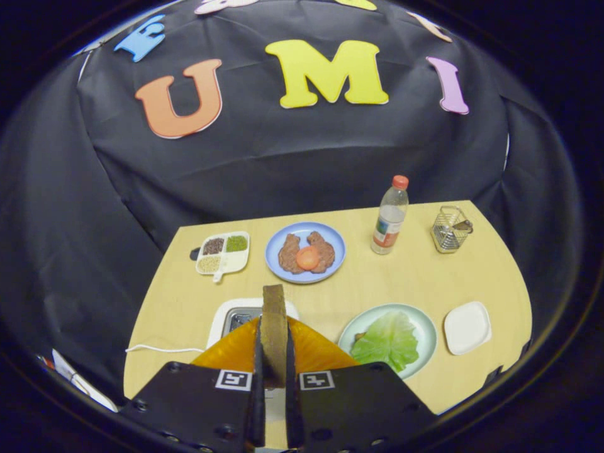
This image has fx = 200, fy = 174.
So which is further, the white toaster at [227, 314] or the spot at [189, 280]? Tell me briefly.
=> The spot at [189, 280] is further.
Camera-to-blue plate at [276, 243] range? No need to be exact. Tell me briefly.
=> I'd estimate 544 millimeters.
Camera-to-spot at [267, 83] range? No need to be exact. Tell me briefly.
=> It's 457 millimeters away.
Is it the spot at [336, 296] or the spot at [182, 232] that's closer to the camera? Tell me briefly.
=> The spot at [336, 296].
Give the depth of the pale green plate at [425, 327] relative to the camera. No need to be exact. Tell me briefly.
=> Maybe 306 millimeters.
